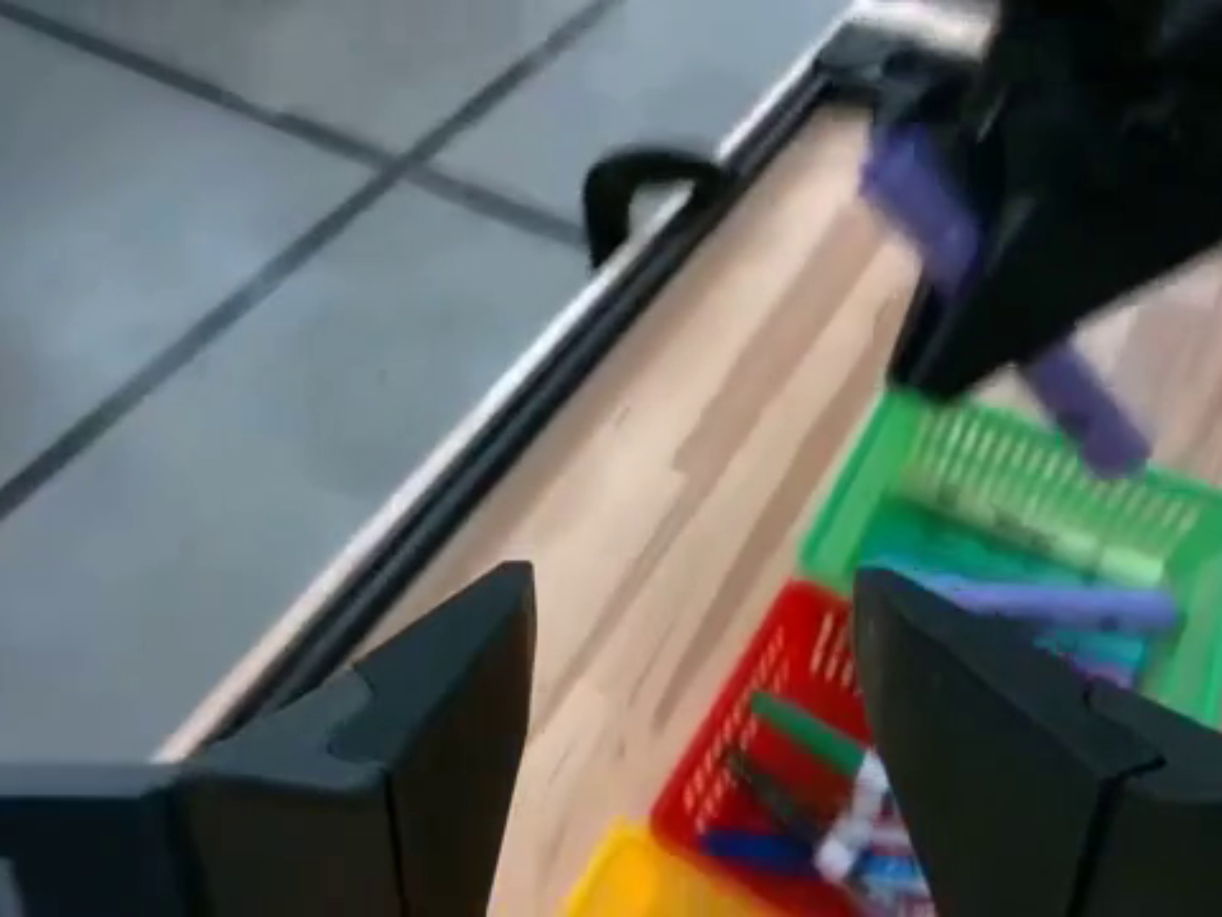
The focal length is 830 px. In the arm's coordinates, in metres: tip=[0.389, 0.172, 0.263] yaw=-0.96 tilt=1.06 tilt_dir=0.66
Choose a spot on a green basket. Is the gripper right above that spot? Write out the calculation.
Green basket: pixel (1037, 520)
Spot straight below the gripper: below the picture
Error right in the picture ~ 0.151 m
Error up in the picture ~ 0.164 m
Picture right, in the arm's axes = (cos(yaw), sin(yaw)) = (cos(-0.96), sin(-0.96)) = (0.574, -0.819)
Picture up, in the arm's axes = (-sin(yaw), cos(yaw)) = (0.819, 0.574)
Move = error right * picture right + error up * picture up = 0.151 * (0.574, -0.819) + 0.164 * (0.819, 0.574) = (0.221, -0.030) m
New position = tip + move = (0.389, 0.172) + (0.221, -0.030) = (0.610, 0.142) m
Distance to move = sqrt(0.221**2 + (-0.030)**2) = 0.223 m
Lined up (within 0.02 m)? 0.223 >= 0.02, so no
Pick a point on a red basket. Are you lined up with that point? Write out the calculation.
Red basket: pixel (805, 762)
Spot straight below the gripper: below the picture
Error right in the picture ~ 0.035 m
Error up in the picture ~ 0.060 m
Picture right, in the arm's axes = (cos(yaw), sin(yaw)) = (cos(-0.96), sin(-0.96)) = (0.574, -0.819)
Picture up, in the arm's axes = (-sin(yaw), cos(yaw)) = (0.819, 0.574)
Move = error right * picture right + error up * picture up = 0.035 * (0.574, -0.819) + 0.060 * (0.819, 0.574) = (0.069, 0.006) m
New position = tip + move = (0.389, 0.172) + (0.069, 0.006) = (0.458, 0.178) m
Distance to move = sqrt(0.069**2 + 0.006**2) = 0.069 m
Lined up (within 0.02 m)? 0.069 >= 0.02, so no
